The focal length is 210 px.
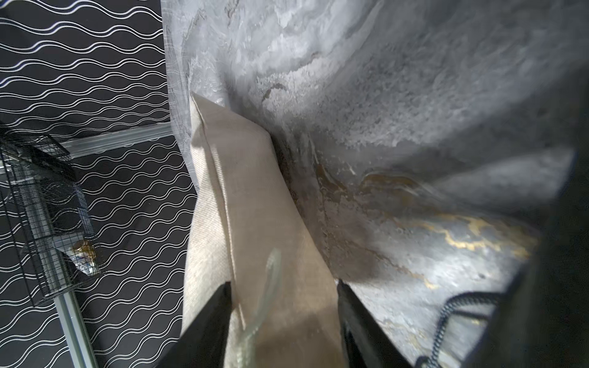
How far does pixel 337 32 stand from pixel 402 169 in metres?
0.074

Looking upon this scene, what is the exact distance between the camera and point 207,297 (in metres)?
0.104

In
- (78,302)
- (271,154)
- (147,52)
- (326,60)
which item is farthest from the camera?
(78,302)

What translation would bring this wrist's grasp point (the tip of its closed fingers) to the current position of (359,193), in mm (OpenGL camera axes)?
(45, 43, -33)

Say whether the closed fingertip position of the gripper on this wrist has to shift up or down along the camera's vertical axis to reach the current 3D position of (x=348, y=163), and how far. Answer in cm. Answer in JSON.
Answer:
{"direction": "up", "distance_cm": 6.0}

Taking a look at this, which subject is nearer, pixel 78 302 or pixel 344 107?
pixel 344 107

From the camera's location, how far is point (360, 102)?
10.8 centimetres

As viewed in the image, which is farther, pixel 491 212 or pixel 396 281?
pixel 396 281

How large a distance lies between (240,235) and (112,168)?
30.89 inches

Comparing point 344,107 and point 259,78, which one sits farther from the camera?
point 259,78

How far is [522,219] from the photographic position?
7.2 centimetres

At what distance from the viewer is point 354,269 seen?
0.504ft

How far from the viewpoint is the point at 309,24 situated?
0.392 feet

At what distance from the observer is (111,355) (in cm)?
56.4

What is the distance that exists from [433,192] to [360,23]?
0.080m

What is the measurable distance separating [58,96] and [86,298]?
502 mm

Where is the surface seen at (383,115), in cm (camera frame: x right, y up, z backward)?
(4.8, 2.9, -10.1)

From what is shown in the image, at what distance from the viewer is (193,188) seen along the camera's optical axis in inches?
30.00

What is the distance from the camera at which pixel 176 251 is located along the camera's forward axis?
2.261 feet

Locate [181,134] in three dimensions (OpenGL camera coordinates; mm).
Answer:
(-292, 119, -579)

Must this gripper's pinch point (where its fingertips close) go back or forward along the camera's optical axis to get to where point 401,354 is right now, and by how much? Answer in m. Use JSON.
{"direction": "back", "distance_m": 0.038}

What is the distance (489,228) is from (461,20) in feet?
0.237

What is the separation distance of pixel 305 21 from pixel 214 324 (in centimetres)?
14.7

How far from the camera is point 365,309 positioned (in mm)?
74

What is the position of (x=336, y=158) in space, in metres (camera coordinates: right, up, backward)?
(0.033, 0.014, -0.134)

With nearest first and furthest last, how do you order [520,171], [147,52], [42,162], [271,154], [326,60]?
[520,171]
[326,60]
[271,154]
[147,52]
[42,162]

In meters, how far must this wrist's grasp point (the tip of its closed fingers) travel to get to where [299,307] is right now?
0.013
